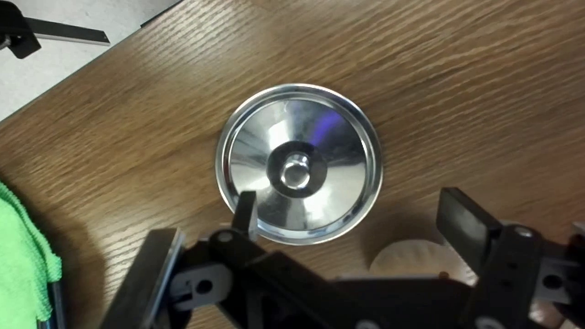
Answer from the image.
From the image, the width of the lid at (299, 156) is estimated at 0.10 m.
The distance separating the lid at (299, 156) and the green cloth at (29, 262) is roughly 0.19 m.
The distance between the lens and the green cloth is 0.22 m.
